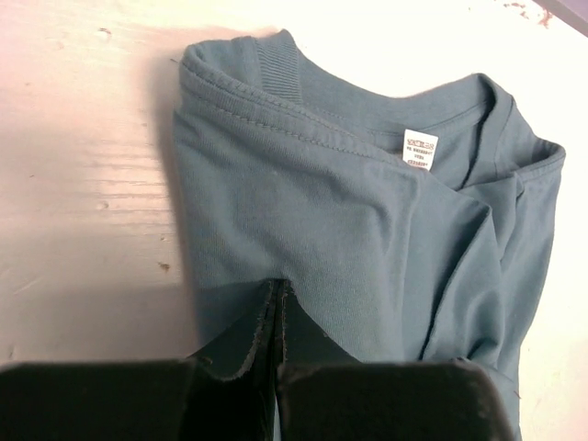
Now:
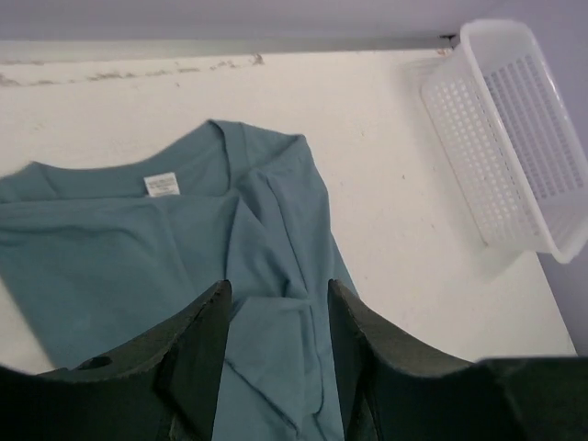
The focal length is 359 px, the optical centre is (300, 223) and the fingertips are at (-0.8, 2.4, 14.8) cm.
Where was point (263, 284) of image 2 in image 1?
[460, 336]
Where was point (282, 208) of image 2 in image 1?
[513, 238]
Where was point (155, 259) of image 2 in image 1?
[385, 262]
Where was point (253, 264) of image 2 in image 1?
[464, 306]
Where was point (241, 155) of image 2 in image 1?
[493, 143]
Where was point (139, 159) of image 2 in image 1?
[396, 93]
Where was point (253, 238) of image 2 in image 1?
[484, 272]
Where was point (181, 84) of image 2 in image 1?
[470, 11]
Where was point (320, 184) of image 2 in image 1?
[551, 222]
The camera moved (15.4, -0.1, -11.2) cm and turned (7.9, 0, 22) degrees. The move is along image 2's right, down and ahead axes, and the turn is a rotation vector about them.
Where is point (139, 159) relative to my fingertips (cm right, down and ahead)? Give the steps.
Same point in image 1: (396, 93)
Lens distortion: small
Without the rotation = (396, 93) rotated by (-7.9, 0, -22) degrees = (348, 121)
Disparity in x = 348 − 139 = 209 px
Pixels from centre = 348 − 300 = 48 px
Depth = (focal length × move right − pixels from centre × move ahead) ÷ disparity = (359 × 15.4 − 48 × (-11.2)) ÷ 209 = (5528.6 − (-537.6)) ÷ 209 = 6066.2 ÷ 209 = 29.0 cm
Right of the camera = (x − centre x) × depth ÷ focal length = (139 − 300) × 29.0 ÷ 359 = -13.0 cm
Down from the camera = (y − centre y) × depth ÷ focal length = (159 − 223) × 29.0 ÷ 359 = -5.2 cm
From the fingertips = (right, down, depth) − fingertips = (-13.0, -5.2, 29.0) − (-0.8, 2.4, 14.8) = (-12.2, -7.6, 14.2) cm
Is that point where the fingertips would close? no
